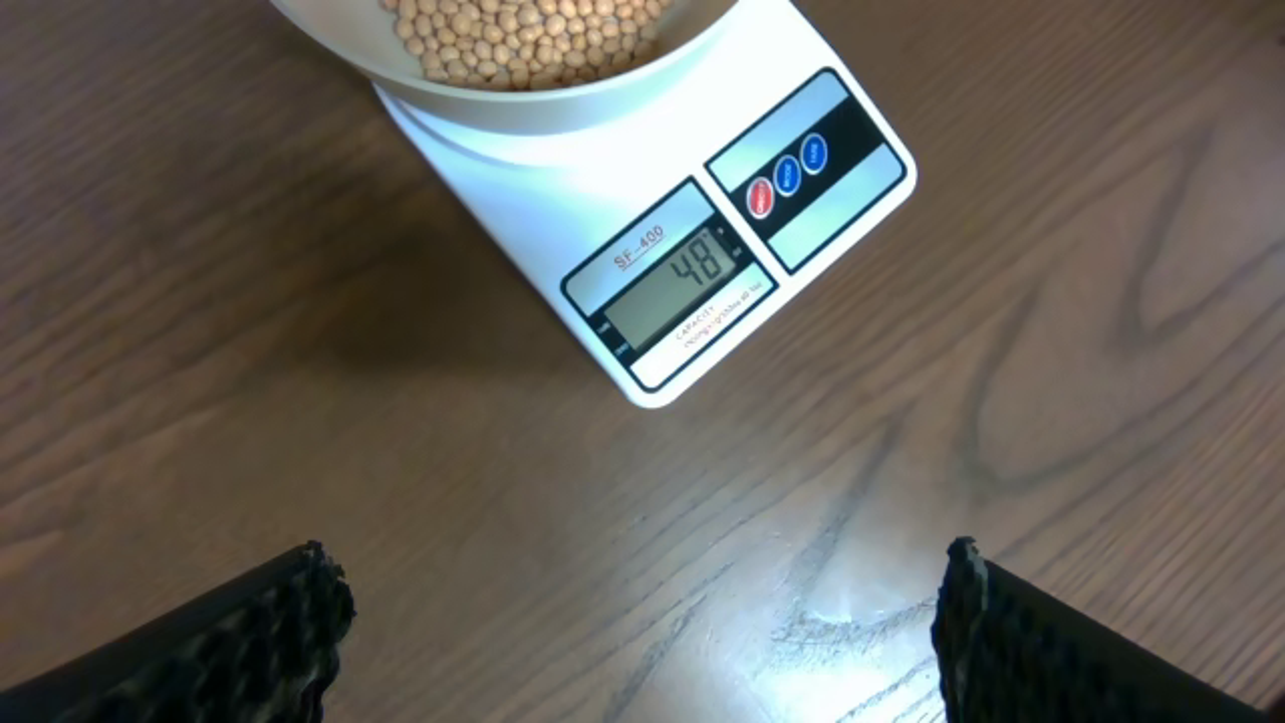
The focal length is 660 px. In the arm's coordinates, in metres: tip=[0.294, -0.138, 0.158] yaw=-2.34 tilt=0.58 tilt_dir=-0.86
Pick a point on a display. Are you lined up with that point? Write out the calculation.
Display: pixel (685, 278)
Going straight down, the gripper lands at: (618, 497)
Offset right in the picture ≈ 0.024 m
Offset up in the picture ≈ 0.084 m
Picture right, in the arm's axes = (cos(yaw), sin(yaw)) = (cos(-2.34), sin(-2.34)) = (-0.696, -0.718)
Picture up, in the arm's axes = (-sin(yaw), cos(yaw)) = (0.718, -0.696)
Move = offset right × picture right + offset up × picture up = 0.024 × (-0.696, -0.718) + 0.084 × (0.718, -0.696) = (0.044, -0.076) m
New position = tip + move = (0.294, -0.138) + (0.044, -0.076) = (0.338, -0.214) m
Length of the move = √(0.044² + (-0.076)²) = 0.088 m
Lined up (within 0.02 m)? 0.088 ≥ 0.02, so no
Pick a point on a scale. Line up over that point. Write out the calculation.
Scale: pixel (671, 213)
Going straight down, the gripper lands at: (618, 497)
Offset right in the picture ≈ 0.018 m
Offset up in the picture ≈ 0.109 m
Picture right, in the arm's axes = (cos(yaw), sin(yaw)) = (cos(-2.34), sin(-2.34)) = (-0.696, -0.718)
Picture up, in the arm's axes = (-sin(yaw), cos(yaw)) = (0.718, -0.696)
Move = offset right × picture right + offset up × picture up = 0.018 × (-0.696, -0.718) + 0.109 × (0.718, -0.696) = (0.066, -0.089) m
New position = tip + move = (0.294, -0.138) + (0.066, -0.089) = (0.360, -0.227) m
Length of the move = √(0.066² + (-0.089)²) = 0.111 m
Lined up before moving (within 0.02 m)? 0.111 ≥ 0.02, so no
